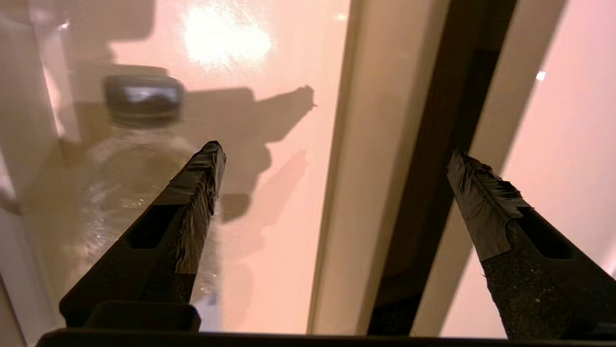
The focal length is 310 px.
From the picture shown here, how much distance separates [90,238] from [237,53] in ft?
0.443

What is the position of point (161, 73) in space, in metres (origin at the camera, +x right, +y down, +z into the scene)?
(-0.077, -0.053, 0.159)

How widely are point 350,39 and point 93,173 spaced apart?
0.166 metres

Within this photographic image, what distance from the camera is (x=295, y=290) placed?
257 mm

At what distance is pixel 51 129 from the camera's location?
5.82 inches

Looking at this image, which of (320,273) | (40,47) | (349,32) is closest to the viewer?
(40,47)

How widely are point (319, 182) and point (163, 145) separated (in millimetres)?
104

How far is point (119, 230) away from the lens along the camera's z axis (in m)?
0.180

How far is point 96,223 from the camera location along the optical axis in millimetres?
175

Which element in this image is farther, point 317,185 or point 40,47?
point 317,185

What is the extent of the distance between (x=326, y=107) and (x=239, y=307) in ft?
0.540

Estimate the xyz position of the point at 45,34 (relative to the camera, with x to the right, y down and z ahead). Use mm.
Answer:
(-117, -63, 135)

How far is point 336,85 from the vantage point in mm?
199

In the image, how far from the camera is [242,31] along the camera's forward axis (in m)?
0.165

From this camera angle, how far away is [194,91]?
168 mm

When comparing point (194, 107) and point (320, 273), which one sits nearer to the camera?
point (194, 107)

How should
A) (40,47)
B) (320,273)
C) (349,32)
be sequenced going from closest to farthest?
(40,47) → (349,32) → (320,273)

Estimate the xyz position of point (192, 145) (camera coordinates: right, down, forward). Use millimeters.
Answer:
(-68, -18, 179)

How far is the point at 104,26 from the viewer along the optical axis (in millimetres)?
142

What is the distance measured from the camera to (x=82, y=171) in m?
0.162

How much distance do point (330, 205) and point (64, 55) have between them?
0.588 feet

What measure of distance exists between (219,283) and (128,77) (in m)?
0.146
